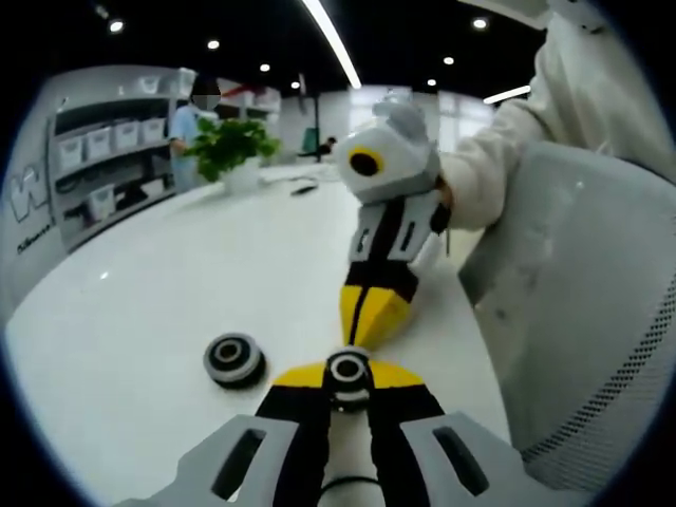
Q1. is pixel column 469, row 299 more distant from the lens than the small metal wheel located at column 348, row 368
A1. yes

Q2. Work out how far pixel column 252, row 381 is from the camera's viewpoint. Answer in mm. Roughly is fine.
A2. 126 mm

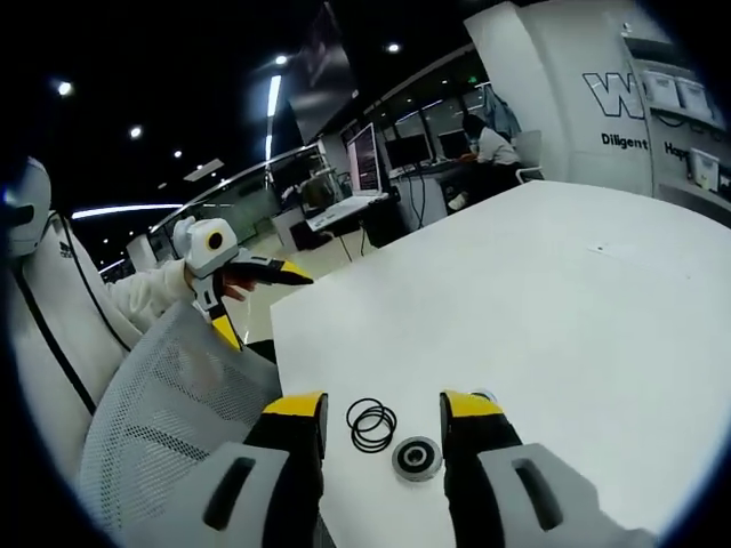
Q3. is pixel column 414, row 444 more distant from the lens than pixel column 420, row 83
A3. no

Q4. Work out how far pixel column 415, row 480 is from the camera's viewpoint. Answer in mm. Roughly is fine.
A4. 148 mm

